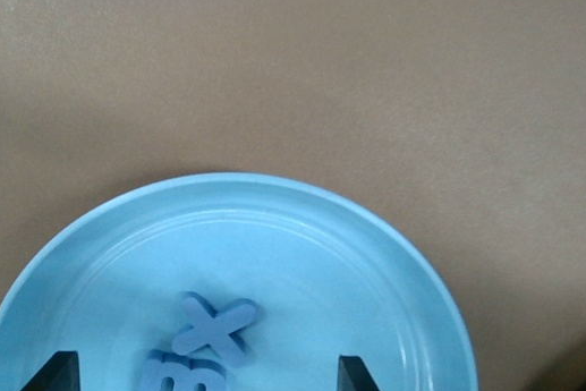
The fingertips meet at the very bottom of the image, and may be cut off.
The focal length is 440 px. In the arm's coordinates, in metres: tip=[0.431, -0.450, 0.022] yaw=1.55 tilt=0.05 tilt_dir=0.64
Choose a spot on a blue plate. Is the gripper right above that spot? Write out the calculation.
Blue plate: at (347, 273)
Going straight down, the gripper lands at: (210, 354)
Error right in the image ≈ 0.058 m
Error up in the image ≈ 0.032 m
Image right, in the arm's axes = (cos(yaw), sin(yaw)) = (cos(1.55), sin(1.55)) = (0.021, 1.000)
Image up, in the arm's axes = (-sin(yaw), cos(yaw)) = (-1.000, 0.021)
Move = error right × image right + error up × image up = 0.058 × (0.021, 1.000) + 0.032 × (-1.000, 0.021) = (-0.031, 0.059) m
New position = tip + move = (0.431, -0.450) + (-0.031, 0.059) = (0.400, -0.391) m
Length of the move = √((-0.031)² + 0.059²) = 0.067 m
Lined up (within 0.02 m)? 0.067 ≥ 0.02, so no
